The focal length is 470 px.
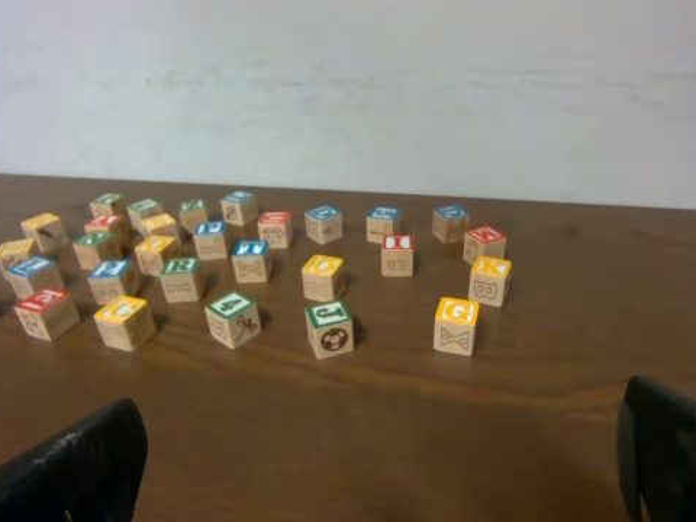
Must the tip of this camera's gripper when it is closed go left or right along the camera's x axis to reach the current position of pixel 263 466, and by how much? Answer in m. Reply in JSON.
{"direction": "left", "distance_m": 0.055}

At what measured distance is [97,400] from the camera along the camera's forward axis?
33.7 cm

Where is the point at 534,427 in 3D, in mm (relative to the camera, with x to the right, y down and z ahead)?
(119, 105, 293)

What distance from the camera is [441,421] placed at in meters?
0.30

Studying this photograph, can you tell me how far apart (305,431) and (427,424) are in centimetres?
7.8

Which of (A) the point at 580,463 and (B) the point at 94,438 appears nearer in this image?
(B) the point at 94,438

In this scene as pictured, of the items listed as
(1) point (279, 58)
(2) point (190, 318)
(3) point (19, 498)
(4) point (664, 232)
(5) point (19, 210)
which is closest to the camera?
(3) point (19, 498)

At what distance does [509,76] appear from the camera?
0.52 m

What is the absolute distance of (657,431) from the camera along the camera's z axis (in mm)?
79

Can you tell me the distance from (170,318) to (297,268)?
0.13m

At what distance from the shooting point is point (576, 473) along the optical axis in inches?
10.37

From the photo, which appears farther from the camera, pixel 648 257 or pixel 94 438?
pixel 648 257

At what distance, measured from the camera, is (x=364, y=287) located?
43.8 centimetres

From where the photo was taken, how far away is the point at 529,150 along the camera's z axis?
0.56 m

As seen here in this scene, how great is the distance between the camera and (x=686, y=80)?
0.48m

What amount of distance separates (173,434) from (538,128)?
0.49m

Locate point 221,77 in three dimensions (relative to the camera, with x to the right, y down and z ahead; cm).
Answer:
(-16.2, -23.6, 60.9)

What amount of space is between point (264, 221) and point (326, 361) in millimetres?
202

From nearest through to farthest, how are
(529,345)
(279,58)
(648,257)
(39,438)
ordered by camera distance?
(39,438) < (529,345) < (648,257) < (279,58)

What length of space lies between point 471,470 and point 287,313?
203 mm

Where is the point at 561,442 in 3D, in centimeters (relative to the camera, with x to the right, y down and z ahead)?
(13.1, 11.1, 28.1)

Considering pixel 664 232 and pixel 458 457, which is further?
pixel 664 232

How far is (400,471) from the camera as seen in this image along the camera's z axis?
10.75 inches

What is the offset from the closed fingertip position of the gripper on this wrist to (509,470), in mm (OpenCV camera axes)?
(90, 87, 174)

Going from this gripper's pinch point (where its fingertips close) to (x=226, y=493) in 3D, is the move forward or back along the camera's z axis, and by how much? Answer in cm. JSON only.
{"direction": "forward", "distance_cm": 17.5}

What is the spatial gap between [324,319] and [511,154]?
13.82 inches

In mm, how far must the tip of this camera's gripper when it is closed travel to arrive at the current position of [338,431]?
220
